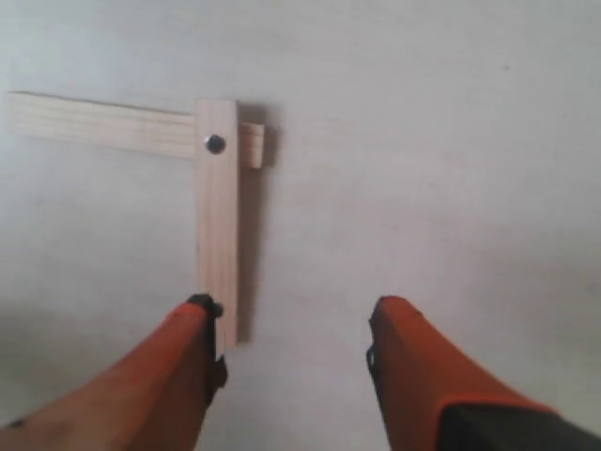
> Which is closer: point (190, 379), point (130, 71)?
Point (190, 379).
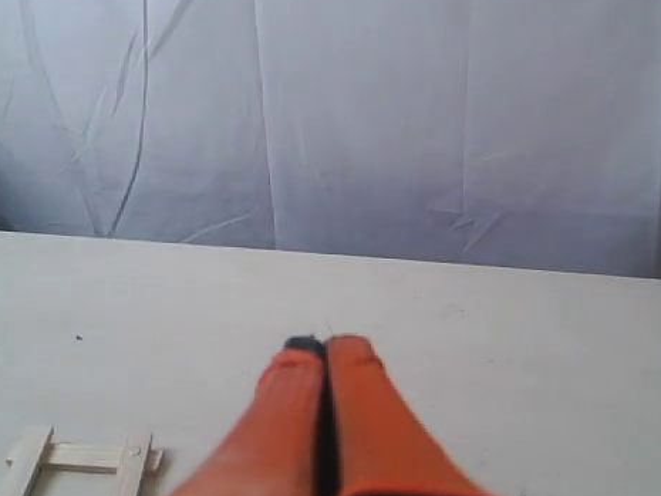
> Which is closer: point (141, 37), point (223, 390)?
Point (223, 390).
